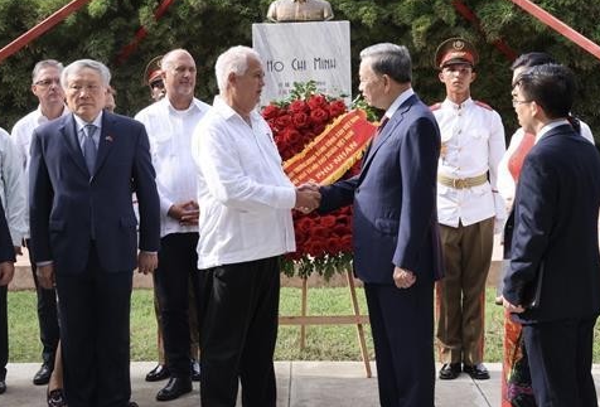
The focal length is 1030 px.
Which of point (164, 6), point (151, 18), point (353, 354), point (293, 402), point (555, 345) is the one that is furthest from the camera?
point (151, 18)

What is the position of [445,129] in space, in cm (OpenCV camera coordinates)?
(93, -48, 658)

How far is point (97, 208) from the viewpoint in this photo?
16.8ft

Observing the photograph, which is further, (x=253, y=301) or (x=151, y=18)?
(x=151, y=18)

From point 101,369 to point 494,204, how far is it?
2803 mm

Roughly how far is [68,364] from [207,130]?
1.41 m

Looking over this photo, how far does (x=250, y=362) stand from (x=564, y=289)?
172cm

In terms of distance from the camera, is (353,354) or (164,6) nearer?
(353,354)

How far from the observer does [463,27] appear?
44.8 ft

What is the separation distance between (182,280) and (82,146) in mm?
1298

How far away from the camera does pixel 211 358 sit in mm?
4994

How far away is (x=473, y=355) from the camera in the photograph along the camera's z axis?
6.48 m

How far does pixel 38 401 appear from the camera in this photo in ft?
19.7

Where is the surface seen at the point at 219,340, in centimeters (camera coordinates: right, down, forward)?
(-39, 66, 497)

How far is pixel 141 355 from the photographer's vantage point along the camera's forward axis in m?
7.14

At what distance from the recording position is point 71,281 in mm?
5149

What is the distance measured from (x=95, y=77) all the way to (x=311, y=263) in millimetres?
1671

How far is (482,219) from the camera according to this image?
6.50 meters

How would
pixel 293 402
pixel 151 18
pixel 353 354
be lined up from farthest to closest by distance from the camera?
pixel 151 18 → pixel 353 354 → pixel 293 402

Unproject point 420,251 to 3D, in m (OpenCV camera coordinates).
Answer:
(0.55, 0.22, 4.67)

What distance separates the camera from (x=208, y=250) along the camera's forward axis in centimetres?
495

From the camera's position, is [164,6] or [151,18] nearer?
[164,6]

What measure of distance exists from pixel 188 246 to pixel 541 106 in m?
2.61
